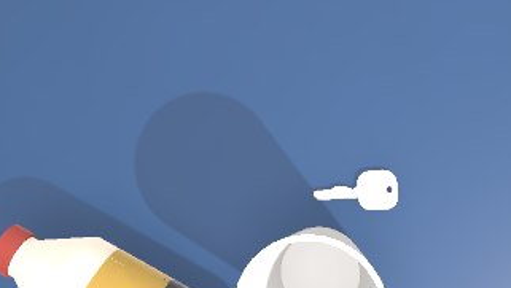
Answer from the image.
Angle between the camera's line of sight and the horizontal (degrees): 81
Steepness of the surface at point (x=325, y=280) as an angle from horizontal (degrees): 0
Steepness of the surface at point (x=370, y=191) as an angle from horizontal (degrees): 0
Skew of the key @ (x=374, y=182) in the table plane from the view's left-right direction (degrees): 5
